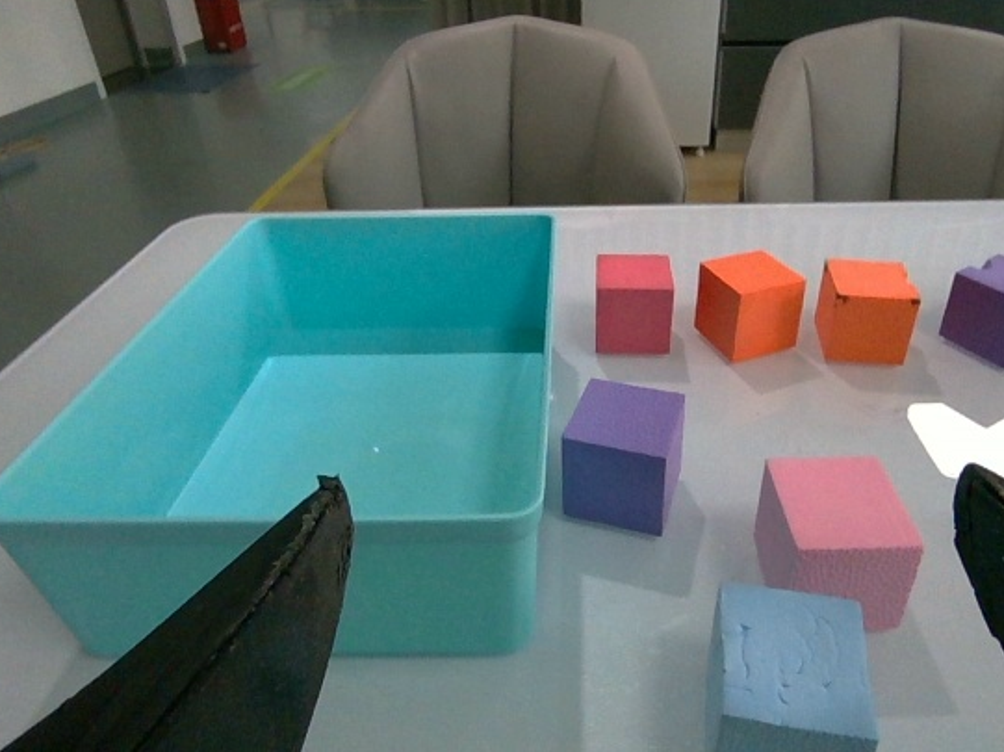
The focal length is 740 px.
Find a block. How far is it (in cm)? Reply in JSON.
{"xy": [622, 437], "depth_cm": 40.2}
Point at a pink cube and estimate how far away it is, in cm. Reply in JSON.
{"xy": [633, 283], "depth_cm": 56.2}
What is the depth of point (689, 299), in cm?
67.3
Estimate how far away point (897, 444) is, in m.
0.493
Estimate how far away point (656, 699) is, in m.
0.339
